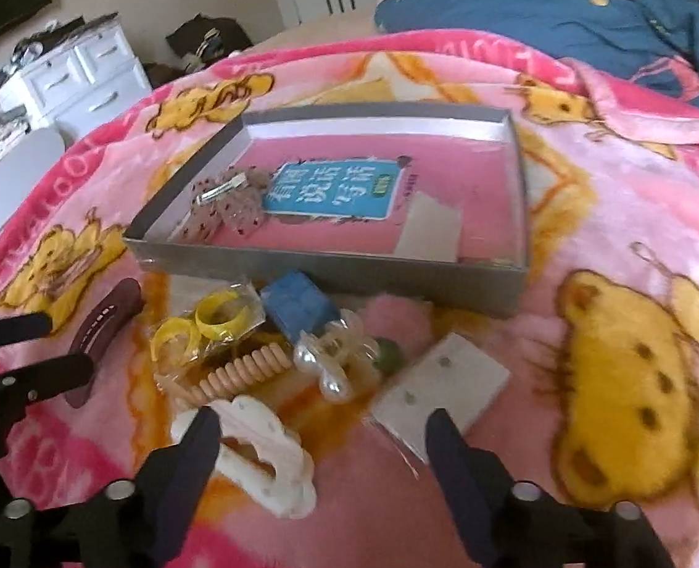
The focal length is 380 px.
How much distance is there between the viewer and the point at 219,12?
208.5cm

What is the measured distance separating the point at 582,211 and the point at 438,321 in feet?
0.54

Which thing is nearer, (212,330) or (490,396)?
(490,396)

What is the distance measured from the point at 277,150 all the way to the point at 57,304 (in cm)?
28.3

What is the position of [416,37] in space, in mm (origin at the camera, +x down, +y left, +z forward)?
(-398, -113, 510)

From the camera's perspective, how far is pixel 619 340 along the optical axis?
181 mm

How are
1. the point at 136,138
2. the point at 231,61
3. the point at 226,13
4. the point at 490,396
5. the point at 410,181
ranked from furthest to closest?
1. the point at 226,13
2. the point at 231,61
3. the point at 136,138
4. the point at 410,181
5. the point at 490,396

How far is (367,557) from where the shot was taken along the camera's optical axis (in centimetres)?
13.2

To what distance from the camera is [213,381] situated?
0.19 meters

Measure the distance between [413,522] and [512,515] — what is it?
0.09m

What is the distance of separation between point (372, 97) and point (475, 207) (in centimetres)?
27.1

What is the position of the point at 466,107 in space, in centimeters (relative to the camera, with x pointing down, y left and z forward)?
(-17.8, -11.9, 33.9)

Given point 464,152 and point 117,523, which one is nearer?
point 117,523

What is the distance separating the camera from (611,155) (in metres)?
0.30

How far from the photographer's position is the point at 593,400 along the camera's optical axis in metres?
0.16

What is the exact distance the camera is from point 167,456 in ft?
0.26

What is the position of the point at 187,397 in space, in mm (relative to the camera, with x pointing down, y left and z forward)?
(60, 87, 184)

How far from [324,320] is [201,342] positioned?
0.08 m

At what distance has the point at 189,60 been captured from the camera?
1.65 metres

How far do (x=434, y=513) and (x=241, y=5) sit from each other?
127.77 inches

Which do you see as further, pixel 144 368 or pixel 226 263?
pixel 226 263

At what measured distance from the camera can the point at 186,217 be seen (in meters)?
0.34

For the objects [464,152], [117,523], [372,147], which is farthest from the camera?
[372,147]
